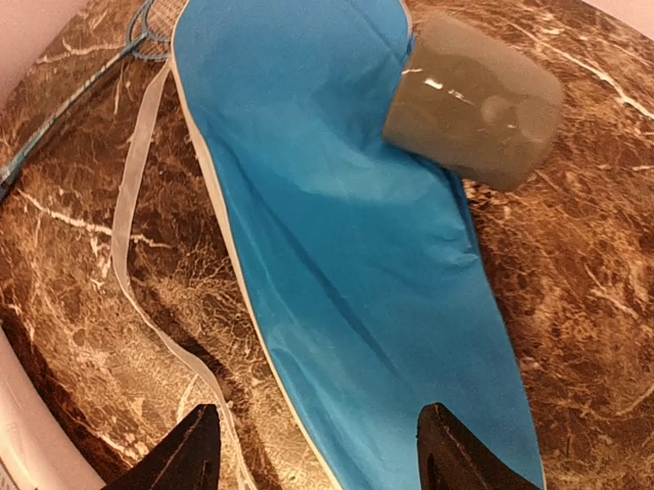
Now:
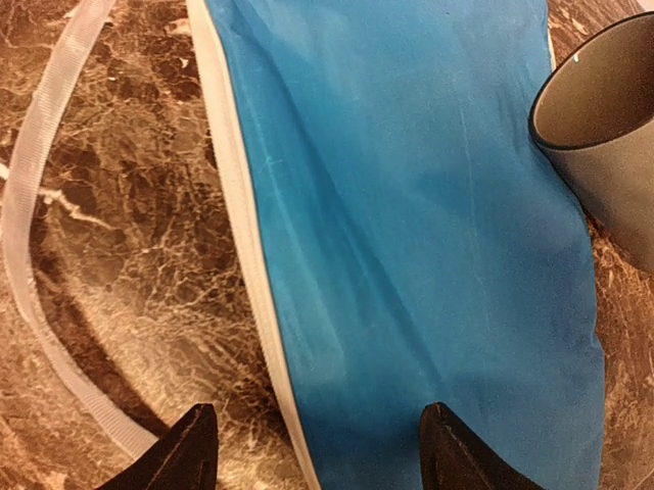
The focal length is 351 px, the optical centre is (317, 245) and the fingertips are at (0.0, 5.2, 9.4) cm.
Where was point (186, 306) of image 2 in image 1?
[209, 277]
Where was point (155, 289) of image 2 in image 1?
[194, 272]
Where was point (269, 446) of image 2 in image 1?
[257, 352]
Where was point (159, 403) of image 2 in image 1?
[198, 334]
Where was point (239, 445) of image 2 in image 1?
[240, 353]
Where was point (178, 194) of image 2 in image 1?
[201, 223]
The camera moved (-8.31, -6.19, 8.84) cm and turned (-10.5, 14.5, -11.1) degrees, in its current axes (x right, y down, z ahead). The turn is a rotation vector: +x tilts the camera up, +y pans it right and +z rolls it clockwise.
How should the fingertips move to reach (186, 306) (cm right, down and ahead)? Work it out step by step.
In image 1: (209, 277)
Lens distortion: small
Corrected for the turn = (209, 277) rotated by (10.5, -14.5, 11.1) degrees = (102, 179)
Shift in y = 179 - 306 = -127 px
Pixels from centre = 179 - 245 = -66 px
Depth = (focal length * move down - pixels from centre * move ahead) / shift = (351 * (-6.19) - (-66) * 8.84) / (-127) = (-2172.69 - (-583.44)) / (-127) = -1589.25 / (-127) = 12.5 cm
Right of the camera ~ -5.0 cm
Down from the camera ~ 2.3 cm
Offset = (right, down, depth) - fingertips = (-5.0, 2.3, 12.5) - (0.0, 5.2, 9.4) = (-5.0, -2.9, 3.1) cm
Between the fingers? no
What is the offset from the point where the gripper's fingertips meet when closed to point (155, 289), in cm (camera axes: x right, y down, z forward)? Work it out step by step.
In image 1: (194, 272)
Lens distortion: large, but it has little effect on this depth
Corrected for the turn = (194, 272) rotated by (10.5, -14.5, 11.1) degrees = (84, 169)
Shift in y = 169 - 289 = -120 px
Pixels from centre = 169 - 245 = -76 px
Depth = (focal length * move down - pixels from centre * move ahead) / shift = (351 * (-6.19) - (-76) * 8.84) / (-120) = (-2172.69 - (-671.84)) / (-120) = -1500.85 / (-120) = 12.5 cm
Right of the camera ~ -6.2 cm
Down from the camera ~ 1.7 cm
Offset = (right, down, depth) - fingertips = (-6.2, 1.7, 12.5) - (0.0, 5.2, 9.4) = (-6.2, -3.5, 3.1) cm
Between the fingers? no
